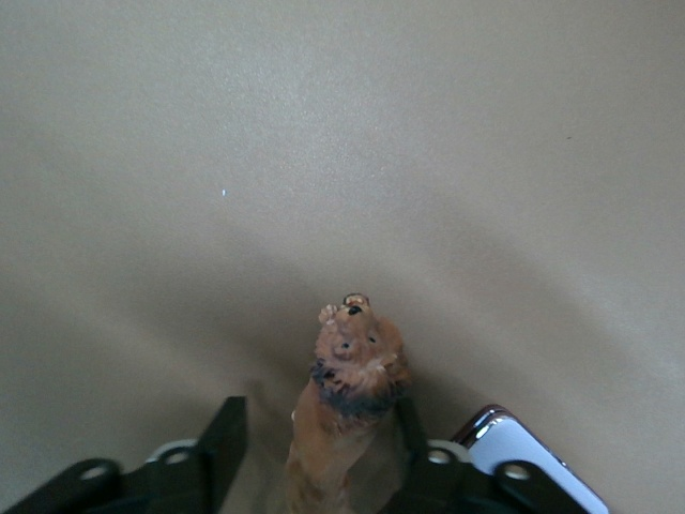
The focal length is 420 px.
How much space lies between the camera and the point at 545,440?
0.206 m

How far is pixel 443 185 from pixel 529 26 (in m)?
0.081

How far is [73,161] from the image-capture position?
0.182 metres

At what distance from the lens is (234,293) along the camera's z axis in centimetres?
19.1

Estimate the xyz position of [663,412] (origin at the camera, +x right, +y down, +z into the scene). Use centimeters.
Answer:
(16.0, 7.6, 20.8)

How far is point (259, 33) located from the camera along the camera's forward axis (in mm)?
181

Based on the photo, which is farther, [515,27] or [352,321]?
[515,27]

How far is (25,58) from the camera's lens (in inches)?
6.97

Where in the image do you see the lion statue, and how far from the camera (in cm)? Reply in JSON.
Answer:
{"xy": [348, 402], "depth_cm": 13.2}

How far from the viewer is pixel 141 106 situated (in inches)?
7.14

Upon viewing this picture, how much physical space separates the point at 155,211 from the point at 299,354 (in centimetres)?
9.3

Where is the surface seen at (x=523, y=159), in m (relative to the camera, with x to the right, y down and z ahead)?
(0.083, -0.048, 0.192)

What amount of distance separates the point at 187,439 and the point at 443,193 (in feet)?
0.551

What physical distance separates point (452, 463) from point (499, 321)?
0.101 metres

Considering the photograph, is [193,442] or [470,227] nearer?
[193,442]

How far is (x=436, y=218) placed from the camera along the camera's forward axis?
0.193 meters

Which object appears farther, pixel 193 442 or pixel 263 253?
pixel 263 253

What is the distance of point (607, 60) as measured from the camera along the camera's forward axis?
0.189 m
